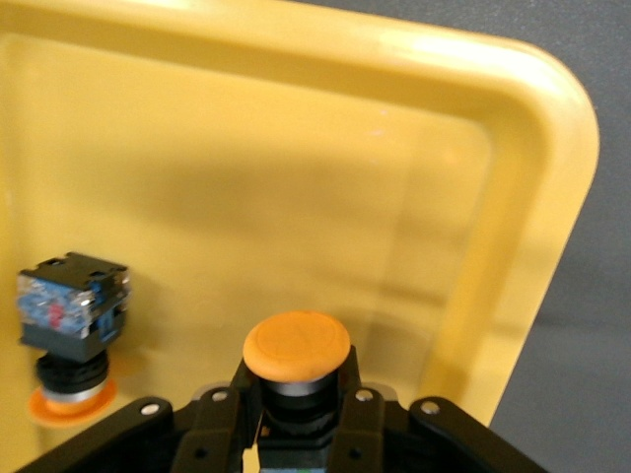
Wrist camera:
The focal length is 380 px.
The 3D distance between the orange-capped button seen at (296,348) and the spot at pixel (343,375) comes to 0.8 inches.
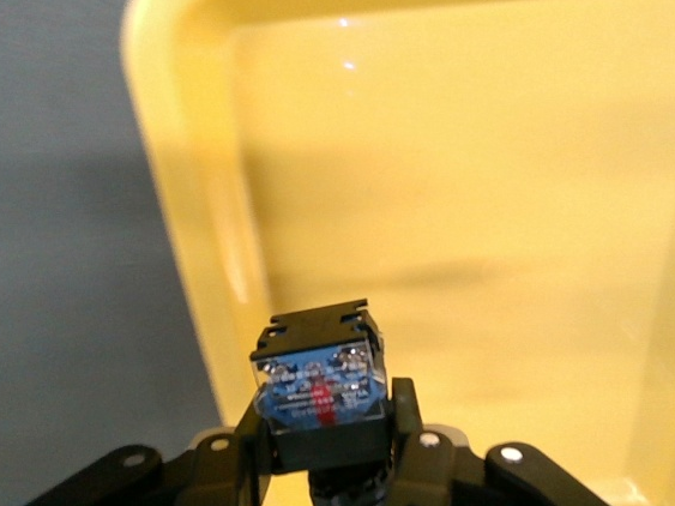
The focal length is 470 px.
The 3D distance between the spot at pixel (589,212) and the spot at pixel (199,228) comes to 6.5 inches.
